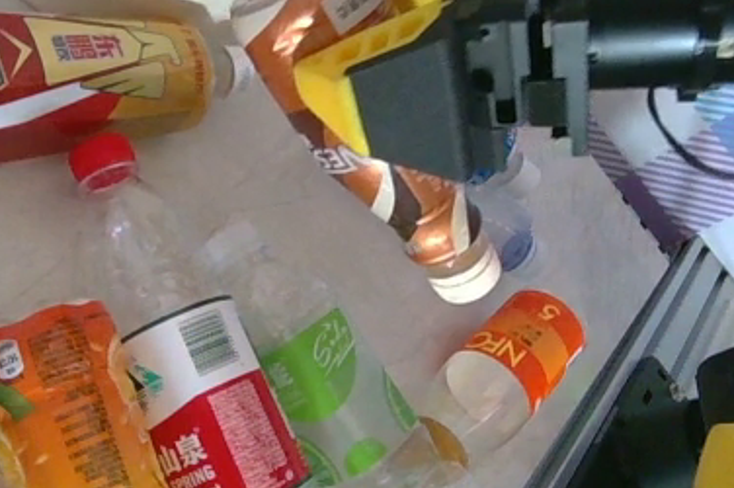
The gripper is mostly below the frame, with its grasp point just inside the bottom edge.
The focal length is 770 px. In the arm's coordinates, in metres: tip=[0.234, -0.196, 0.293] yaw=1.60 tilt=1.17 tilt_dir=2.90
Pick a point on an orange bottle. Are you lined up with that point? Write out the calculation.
Orange bottle: pixel (53, 459)
Going straight down, the gripper lands: below the image
Gap right in the image ≈ 0.026 m
Gap up in the image ≈ 0.059 m
Image right, in the arm's axes = (cos(yaw), sin(yaw)) = (cos(1.60), sin(1.60)) = (-0.029, 1.000)
Image up, in the arm's axes = (-sin(yaw), cos(yaw)) = (-1.000, -0.029)
Move = gap right × image right + gap up × image up = 0.026 × (-0.029, 1.000) + 0.059 × (-1.000, -0.029) = (-0.060, 0.024) m
Target = tip + move = (0.234, -0.196) + (-0.060, 0.024) = (0.174, -0.172) m
Length of the move = √((-0.060)² + 0.024²) = 0.065 m
Lined up (within 0.02 m)? 0.065 ≥ 0.02, so no
